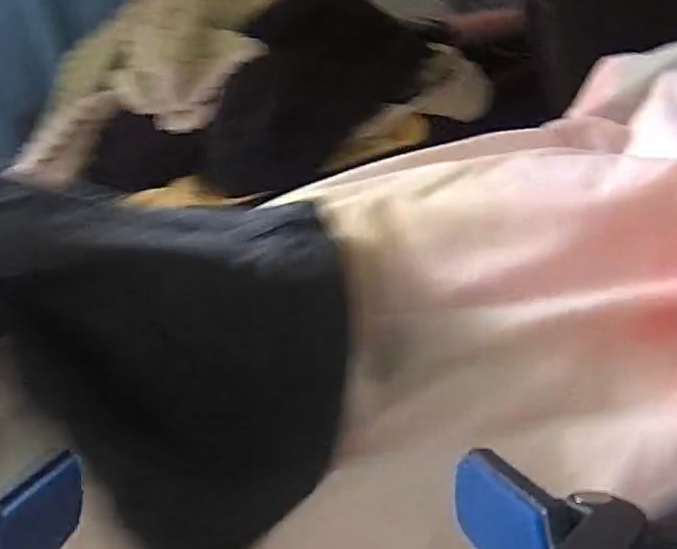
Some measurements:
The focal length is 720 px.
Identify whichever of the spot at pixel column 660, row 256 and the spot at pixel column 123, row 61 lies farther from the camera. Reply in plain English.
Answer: Probably the spot at pixel column 123, row 61.
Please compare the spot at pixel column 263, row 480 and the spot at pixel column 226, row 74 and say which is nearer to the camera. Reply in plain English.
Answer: the spot at pixel column 263, row 480
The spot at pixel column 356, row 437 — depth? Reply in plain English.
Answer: It's roughly 262 millimeters from the lens.
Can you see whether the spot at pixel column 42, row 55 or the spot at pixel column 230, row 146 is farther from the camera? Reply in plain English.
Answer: I'd go with the spot at pixel column 42, row 55.
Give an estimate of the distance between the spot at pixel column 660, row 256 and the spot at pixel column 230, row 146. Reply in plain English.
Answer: Roughly 732 millimeters in a straight line.
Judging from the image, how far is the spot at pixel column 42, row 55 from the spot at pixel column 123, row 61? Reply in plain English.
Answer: Roughly 261 millimeters in a straight line.
